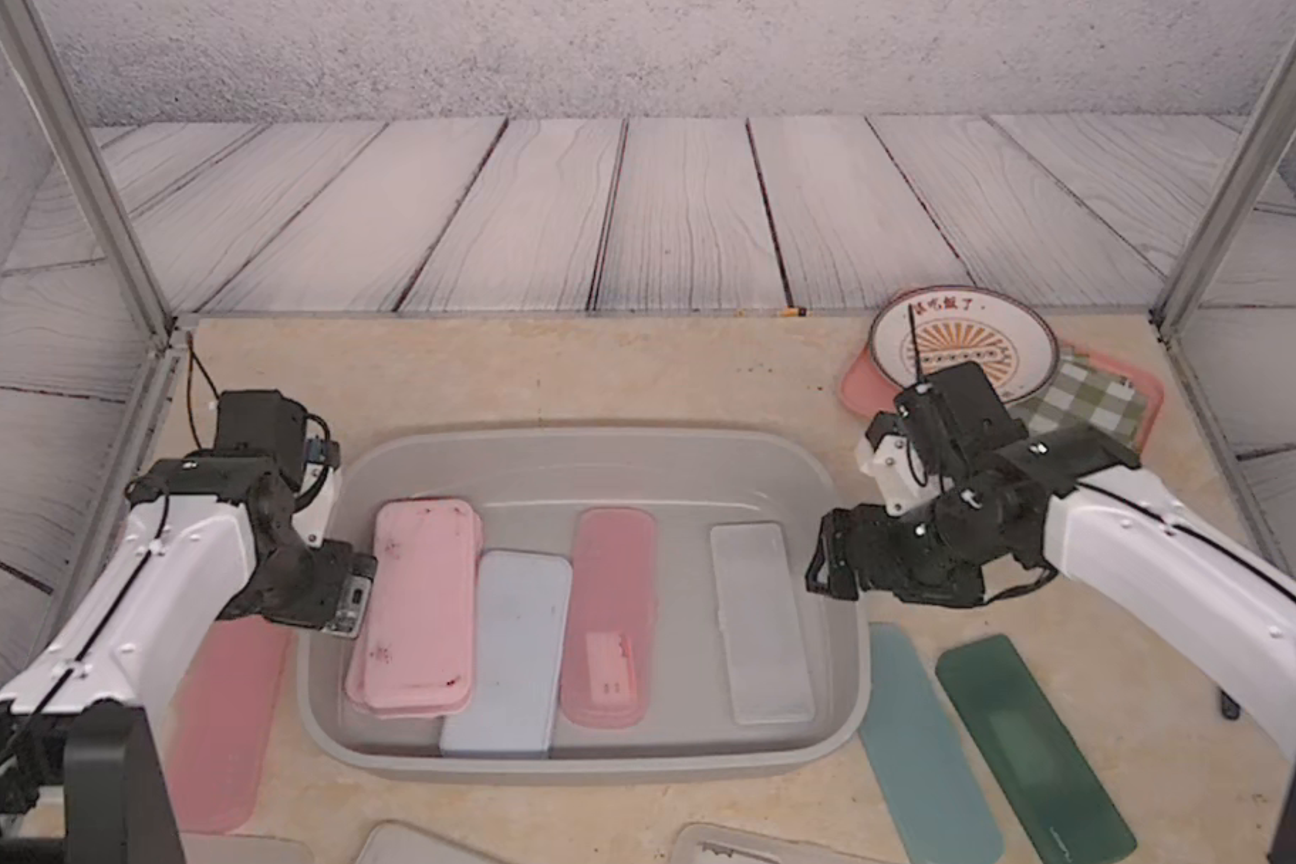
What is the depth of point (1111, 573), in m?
0.578
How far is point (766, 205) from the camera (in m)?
1.159
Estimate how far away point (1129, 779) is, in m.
0.900
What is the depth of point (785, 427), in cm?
113.7
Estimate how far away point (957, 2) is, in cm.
98.8
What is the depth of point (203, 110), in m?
1.067
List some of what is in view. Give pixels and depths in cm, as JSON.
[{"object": "dark green pencil case", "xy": [1077, 830], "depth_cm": 83.9}]
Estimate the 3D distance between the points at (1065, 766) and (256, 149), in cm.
95.1
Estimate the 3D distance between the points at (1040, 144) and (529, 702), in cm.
75.6
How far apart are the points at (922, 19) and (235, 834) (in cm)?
93.3
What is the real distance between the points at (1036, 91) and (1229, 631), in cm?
69.6
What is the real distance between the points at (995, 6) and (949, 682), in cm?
61.5
